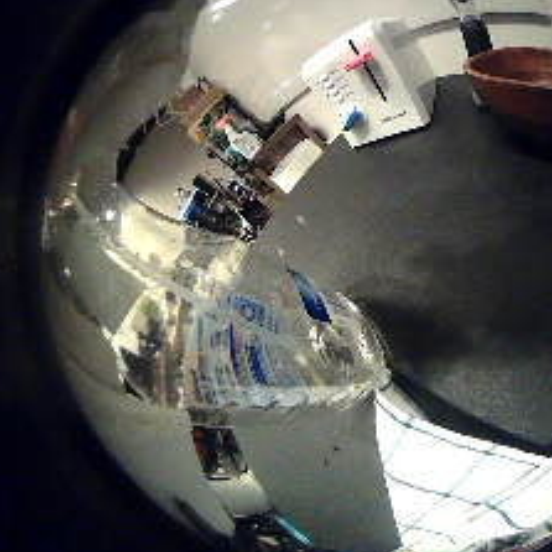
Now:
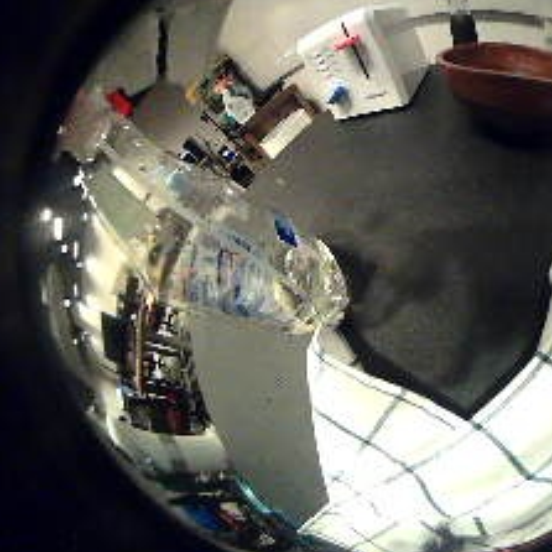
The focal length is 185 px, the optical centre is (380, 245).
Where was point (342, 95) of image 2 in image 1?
[358, 119]
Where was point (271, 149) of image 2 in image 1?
[283, 183]
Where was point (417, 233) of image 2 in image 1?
[467, 267]
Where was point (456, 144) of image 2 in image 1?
[488, 162]
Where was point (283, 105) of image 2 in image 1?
[288, 136]
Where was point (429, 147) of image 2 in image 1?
[460, 167]
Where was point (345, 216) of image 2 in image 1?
[380, 252]
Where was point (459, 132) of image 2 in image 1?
[487, 148]
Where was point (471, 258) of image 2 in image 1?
[531, 290]
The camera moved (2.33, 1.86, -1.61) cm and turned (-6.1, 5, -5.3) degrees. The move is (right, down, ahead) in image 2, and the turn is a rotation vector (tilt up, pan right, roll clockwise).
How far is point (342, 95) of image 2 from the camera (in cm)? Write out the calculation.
Match in image 1: (358, 119)
Lens distortion: too large to triangulate
Depth by eye ≈ 26.4 cm
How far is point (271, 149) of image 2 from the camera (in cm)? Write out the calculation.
Match in image 1: (283, 183)
Lens distortion: too large to triangulate
Depth by eye ≈ 73.2 cm
